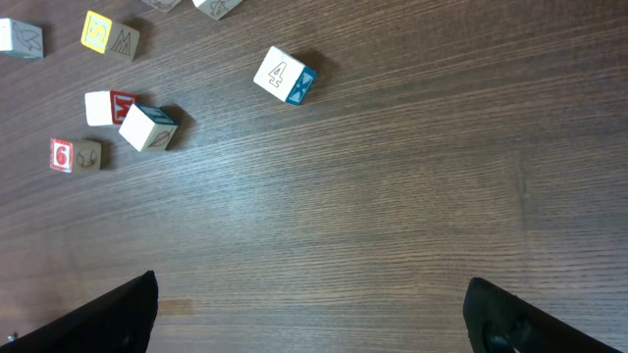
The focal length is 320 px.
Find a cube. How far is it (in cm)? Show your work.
Pixel: (21, 34)
Opposite edges: (22, 23), (22, 57)
Size in the image = 57 - 23 = 34 px
Physical size ≈ 3.3 cm
Depth = focal length * physical size / size in the image = 320 * 3.3 / 34 = 31.1 cm
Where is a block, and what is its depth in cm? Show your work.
Pixel: (285, 76)
Opposite edges: (262, 63), (308, 91)
Size in the image = sqrt((308 - 262)^2 + (91 - 63)^2) = 54 px
Physical size ≈ 4.0 cm
Depth = focal length * physical size / size in the image = 320 * 4.0 / 54 = 23.7 cm
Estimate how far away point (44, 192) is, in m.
0.357
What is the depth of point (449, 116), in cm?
22.6
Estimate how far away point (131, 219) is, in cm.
32.1
